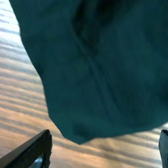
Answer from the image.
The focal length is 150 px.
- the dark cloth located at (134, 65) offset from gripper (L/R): Right 2.4 centimetres.
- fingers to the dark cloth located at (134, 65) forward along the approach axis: 5.1 centimetres.
